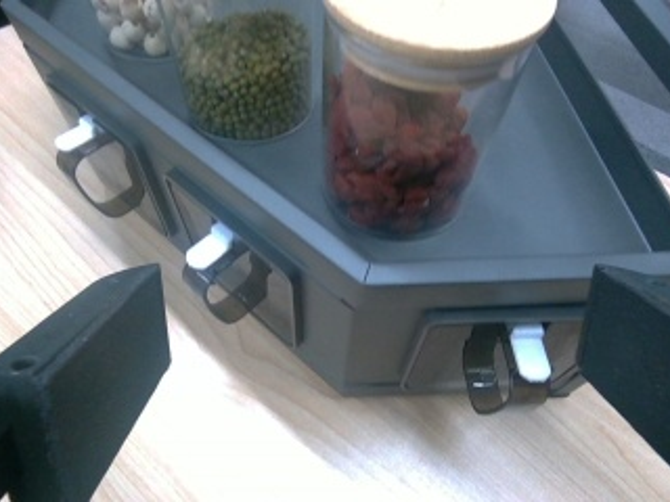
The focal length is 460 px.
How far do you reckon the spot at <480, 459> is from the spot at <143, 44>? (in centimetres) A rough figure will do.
27 cm
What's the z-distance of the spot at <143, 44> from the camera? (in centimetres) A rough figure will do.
23 cm
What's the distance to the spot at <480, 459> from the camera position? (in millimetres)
235 mm
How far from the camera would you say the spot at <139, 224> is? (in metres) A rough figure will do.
0.31 m
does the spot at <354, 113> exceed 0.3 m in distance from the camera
nope
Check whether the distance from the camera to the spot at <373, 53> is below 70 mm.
nope
